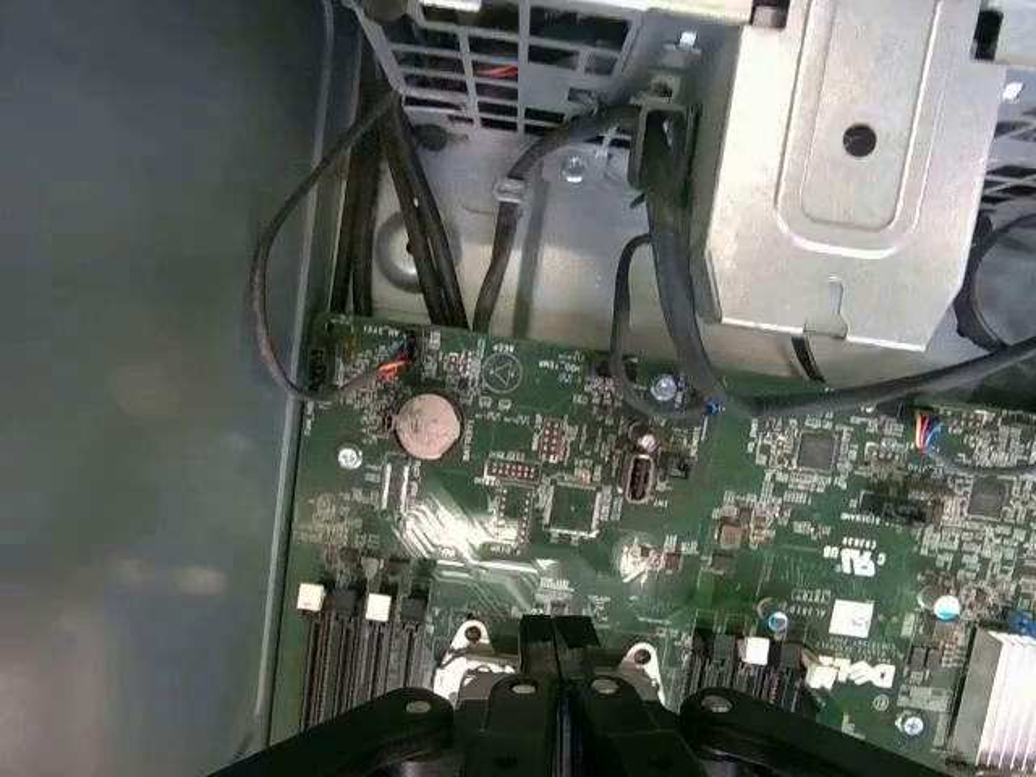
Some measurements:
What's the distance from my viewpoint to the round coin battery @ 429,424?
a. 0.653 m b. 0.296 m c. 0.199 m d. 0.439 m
c. 0.199 m

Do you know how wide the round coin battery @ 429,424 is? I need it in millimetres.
21 mm

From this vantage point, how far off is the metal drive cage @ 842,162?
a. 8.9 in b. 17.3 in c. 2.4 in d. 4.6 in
d. 4.6 in

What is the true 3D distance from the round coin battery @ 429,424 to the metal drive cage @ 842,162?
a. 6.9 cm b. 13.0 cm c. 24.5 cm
b. 13.0 cm

